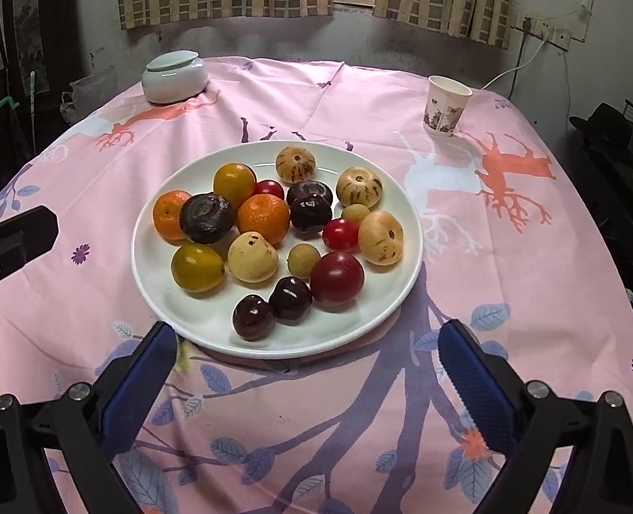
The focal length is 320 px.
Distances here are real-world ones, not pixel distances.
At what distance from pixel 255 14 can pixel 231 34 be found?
0.868 ft

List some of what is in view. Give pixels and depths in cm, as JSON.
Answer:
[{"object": "paper cup", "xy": [447, 112], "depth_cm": 41.0}, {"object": "plate", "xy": [149, 269], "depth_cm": 23.6}, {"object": "tabletop", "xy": [519, 289], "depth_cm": 25.3}, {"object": "fruits", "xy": [280, 230], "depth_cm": 26.1}]

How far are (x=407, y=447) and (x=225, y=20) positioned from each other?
4.485ft

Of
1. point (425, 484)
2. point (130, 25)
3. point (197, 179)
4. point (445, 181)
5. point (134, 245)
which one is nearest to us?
point (425, 484)

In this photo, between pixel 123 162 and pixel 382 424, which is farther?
pixel 123 162

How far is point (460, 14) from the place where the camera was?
0.663m

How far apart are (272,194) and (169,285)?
0.383ft

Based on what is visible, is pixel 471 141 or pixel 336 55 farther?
pixel 336 55

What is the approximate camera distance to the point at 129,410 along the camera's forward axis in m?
0.070

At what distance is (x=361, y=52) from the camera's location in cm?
97.8

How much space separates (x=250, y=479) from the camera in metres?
0.160

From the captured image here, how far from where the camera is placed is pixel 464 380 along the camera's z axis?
0.299ft

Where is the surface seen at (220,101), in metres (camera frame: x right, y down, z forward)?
(-0.168, -0.271, 0.488)

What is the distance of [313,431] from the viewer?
0.185 m

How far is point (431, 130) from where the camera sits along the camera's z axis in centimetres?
44.2

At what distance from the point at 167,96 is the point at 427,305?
564mm

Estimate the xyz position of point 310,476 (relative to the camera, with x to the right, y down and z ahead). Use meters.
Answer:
(-0.003, 0.139, 0.164)

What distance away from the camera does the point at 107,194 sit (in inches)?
12.80
